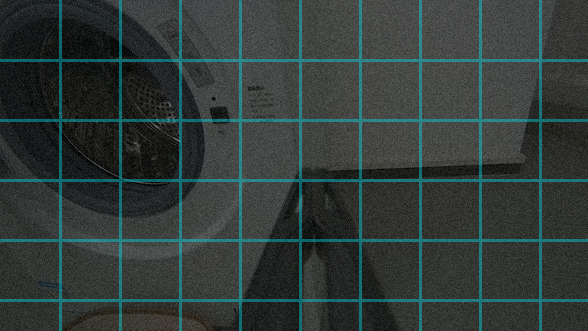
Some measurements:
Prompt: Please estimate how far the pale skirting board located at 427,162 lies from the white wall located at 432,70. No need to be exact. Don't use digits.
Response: Thirty-two centimetres

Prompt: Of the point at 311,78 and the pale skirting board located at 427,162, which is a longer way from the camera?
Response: The pale skirting board located at 427,162

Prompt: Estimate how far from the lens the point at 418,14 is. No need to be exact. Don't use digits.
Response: Seventy-nine centimetres

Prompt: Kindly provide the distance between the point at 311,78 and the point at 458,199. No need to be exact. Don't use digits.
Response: Sixty-six centimetres

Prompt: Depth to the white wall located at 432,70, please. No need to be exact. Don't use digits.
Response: Eighty-six centimetres

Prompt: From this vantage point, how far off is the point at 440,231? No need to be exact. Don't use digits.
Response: Seventy-nine centimetres

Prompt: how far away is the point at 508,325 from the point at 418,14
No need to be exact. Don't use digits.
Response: Eighty-one centimetres

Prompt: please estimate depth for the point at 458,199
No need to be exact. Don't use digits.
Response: Ninety centimetres

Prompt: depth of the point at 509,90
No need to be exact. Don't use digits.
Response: Eighty-four centimetres

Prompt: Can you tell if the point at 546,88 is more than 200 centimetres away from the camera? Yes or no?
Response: No

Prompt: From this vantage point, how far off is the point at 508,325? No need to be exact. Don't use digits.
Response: Fifty-four centimetres

